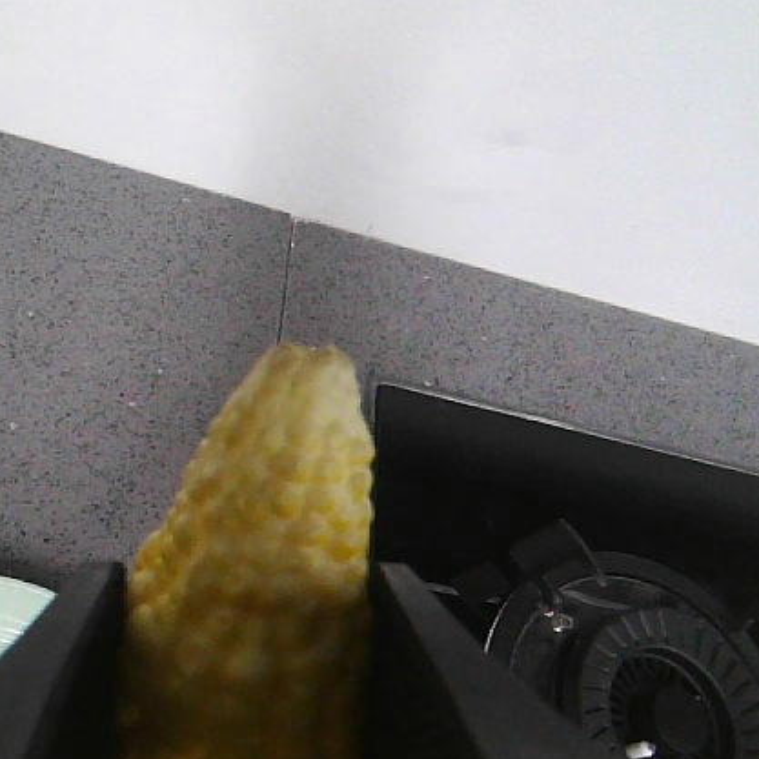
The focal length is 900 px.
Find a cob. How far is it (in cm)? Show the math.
Position in the image: (244, 650)
Edge pixels: (128, 606), (366, 609)
Span in pixels = √((366 - 128)² + (609 - 606)²) = 238 px
Physical span ≈ 2.9 cm
Distance from the camera = focal length · physical span / span in pixels = 900 · 2.9 / 238 = 11.0 cm
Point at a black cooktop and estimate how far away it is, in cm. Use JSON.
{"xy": [645, 586], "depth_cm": 48.1}
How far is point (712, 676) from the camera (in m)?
0.447
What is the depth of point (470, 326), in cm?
55.5
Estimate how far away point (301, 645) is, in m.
0.101
